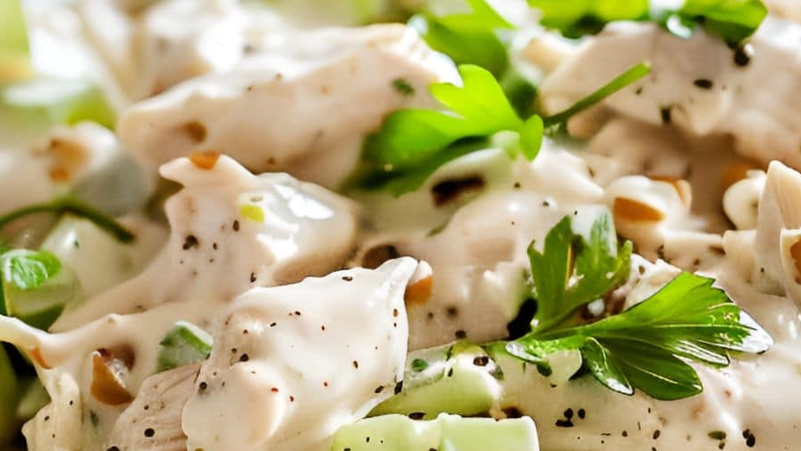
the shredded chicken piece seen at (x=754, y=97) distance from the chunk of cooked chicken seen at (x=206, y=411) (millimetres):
92
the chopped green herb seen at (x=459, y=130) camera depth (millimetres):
348
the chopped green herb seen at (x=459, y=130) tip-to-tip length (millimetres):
38
